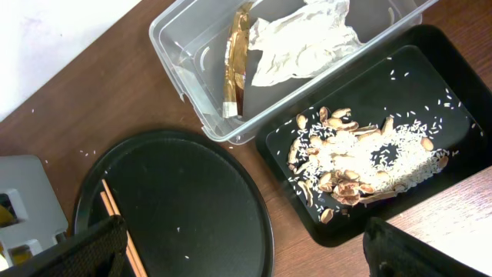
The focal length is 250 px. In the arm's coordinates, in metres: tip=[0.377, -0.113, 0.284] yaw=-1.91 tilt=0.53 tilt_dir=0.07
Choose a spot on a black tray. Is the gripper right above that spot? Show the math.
Black tray: at (461, 92)
Where the gripper would land: (288, 172)
Offset right in the image ≈ 0.225 m
Offset up in the image ≈ 0.110 m
Image right, in the arm's axes = (cos(yaw), sin(yaw)) = (cos(-1.91), sin(-1.91)) = (-0.333, -0.943)
Image up, in the arm's axes = (-sin(yaw), cos(yaw)) = (0.943, -0.333)
Move = offset right · image right + offset up · image up = 0.225 · (-0.333, -0.943) + 0.110 · (0.943, -0.333) = (0.029, -0.249) m
Target = tip + move = (0.377, -0.113) + (0.029, -0.249) = (0.406, -0.362) m
Length of the move = √(0.029² + (-0.249)²) = 0.251 m
Lined up (within 0.02 m)? 0.251 ≥ 0.02, so no
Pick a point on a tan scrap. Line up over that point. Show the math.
Tan scrap: at (237, 65)
Where the gripper would land: (288, 172)
Offset right in the image ≈ -0.075 m
Offset up in the image ≈ 0.160 m
Image right, in the arm's axes = (cos(yaw), sin(yaw)) = (cos(-1.91), sin(-1.91)) = (-0.333, -0.943)
Image up, in the arm's axes = (-sin(yaw), cos(yaw)) = (0.943, -0.333)
Move = offset right · image right + offset up · image up = -0.075 · (-0.333, -0.943) + 0.160 · (0.943, -0.333) = (0.176, 0.017) m
Target = tip + move = (0.377, -0.113) + (0.176, 0.017) = (0.553, -0.096) m
Length of the move = √(0.176² + 0.017²) = 0.177 m
Lined up before moving (within 0.02 m)? 0.177 ≥ 0.02, so no
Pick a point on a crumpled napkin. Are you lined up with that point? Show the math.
Crumpled napkin: at (300, 38)
Where the gripper would land: (288, 172)
Offset right in the image ≈ 0.018 m
Offset up in the image ≈ 0.194 m
Image right, in the arm's axes = (cos(yaw), sin(yaw)) = (cos(-1.91), sin(-1.91)) = (-0.333, -0.943)
Image up, in the arm's axes = (-sin(yaw), cos(yaw)) = (0.943, -0.333)
Move = offset right · image right + offset up · image up = 0.018 · (-0.333, -0.943) + 0.194 · (0.943, -0.333) = (0.177, -0.082) m
Target = tip + move = (0.377, -0.113) + (0.177, -0.082) = (0.554, -0.195) m
Length of the move = √(0.177² + (-0.082)²) = 0.195 m
Lined up (within 0.02 m)? 0.195 ≥ 0.02, so no
